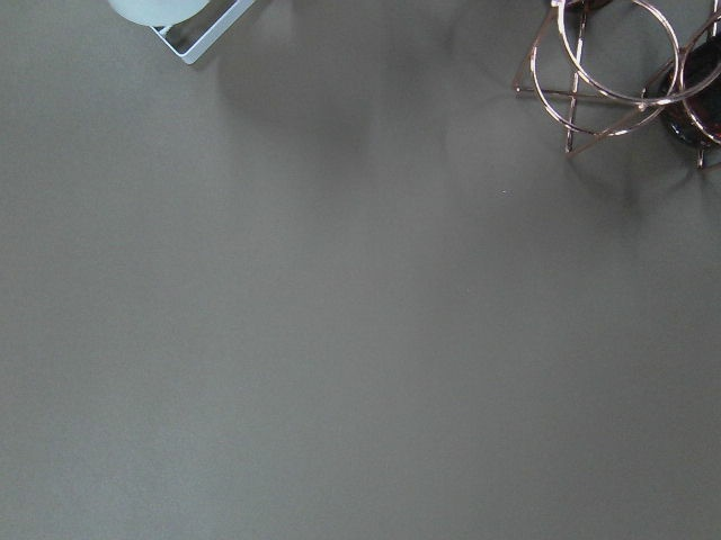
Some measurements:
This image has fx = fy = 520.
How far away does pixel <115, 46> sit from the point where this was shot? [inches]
15.7 in
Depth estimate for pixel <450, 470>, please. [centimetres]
37.6 cm
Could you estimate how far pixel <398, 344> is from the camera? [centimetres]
38.0 cm
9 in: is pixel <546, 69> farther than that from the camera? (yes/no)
yes
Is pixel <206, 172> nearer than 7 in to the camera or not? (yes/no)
no
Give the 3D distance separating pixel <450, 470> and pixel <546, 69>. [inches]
11.6 in
